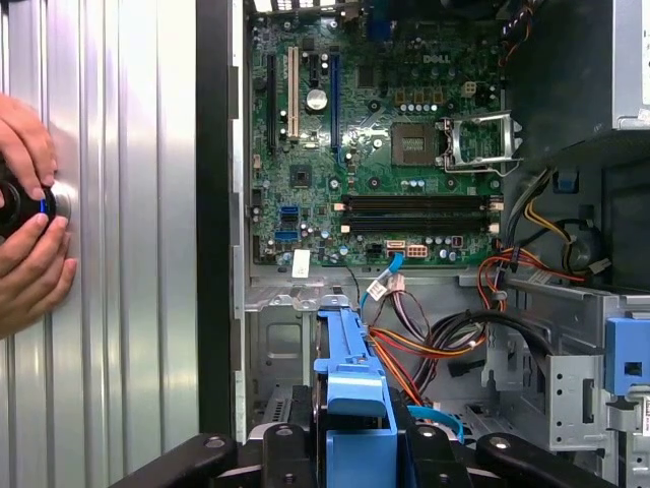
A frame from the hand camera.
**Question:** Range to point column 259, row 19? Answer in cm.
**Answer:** 38.7 cm from the camera.

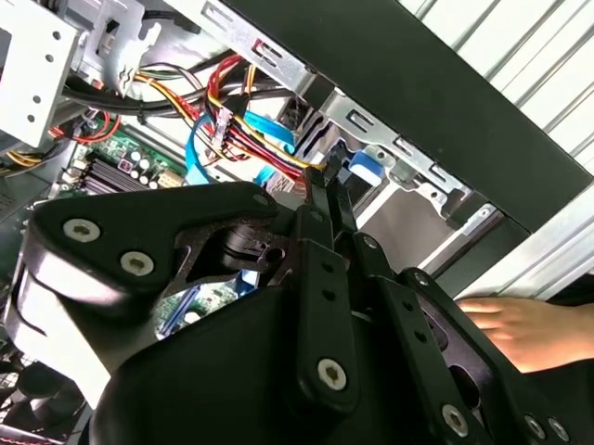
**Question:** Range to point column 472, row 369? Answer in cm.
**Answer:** 9.8 cm from the camera.

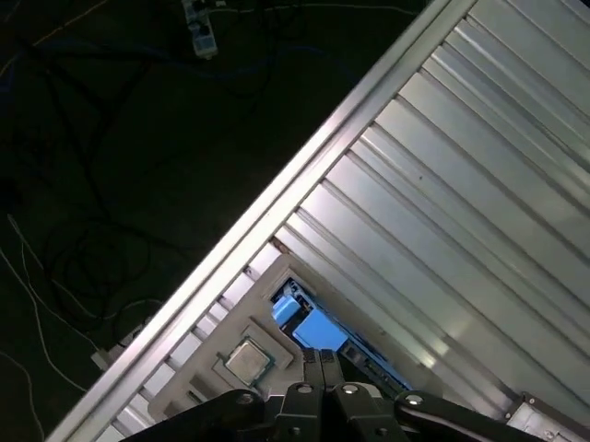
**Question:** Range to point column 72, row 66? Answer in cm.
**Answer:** 119.2 cm from the camera.

